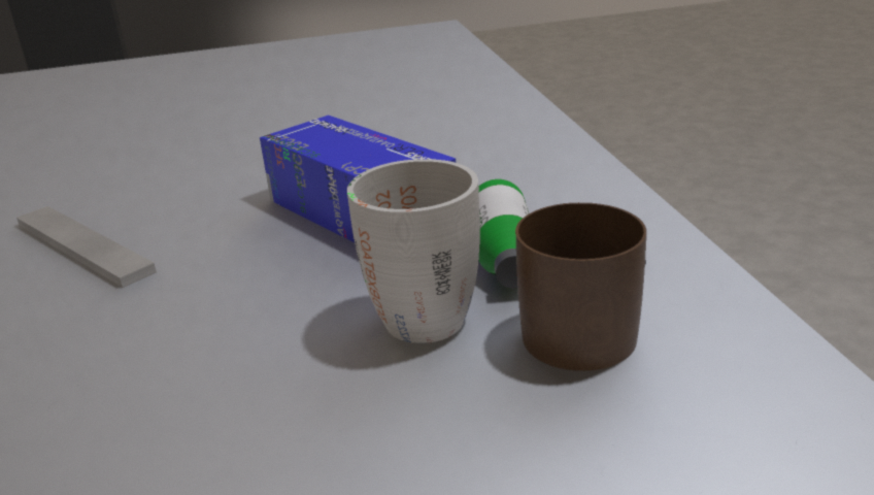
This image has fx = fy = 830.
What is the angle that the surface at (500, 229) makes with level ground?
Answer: ~32 deg
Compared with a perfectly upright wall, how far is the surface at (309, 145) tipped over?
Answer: ~90 deg
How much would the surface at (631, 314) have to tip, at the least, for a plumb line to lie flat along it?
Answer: ~2 deg
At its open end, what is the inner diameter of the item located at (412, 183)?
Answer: ~9 centimeters
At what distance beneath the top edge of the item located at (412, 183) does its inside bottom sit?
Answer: ~12 centimeters
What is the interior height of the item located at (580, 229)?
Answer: ~9 centimeters
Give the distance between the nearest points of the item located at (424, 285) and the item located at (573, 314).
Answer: ~3 centimeters
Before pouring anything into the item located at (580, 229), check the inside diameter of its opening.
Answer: ~9 centimeters
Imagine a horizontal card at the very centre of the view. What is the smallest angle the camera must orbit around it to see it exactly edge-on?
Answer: ~28 deg
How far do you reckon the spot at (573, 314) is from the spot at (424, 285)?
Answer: ~11 centimeters
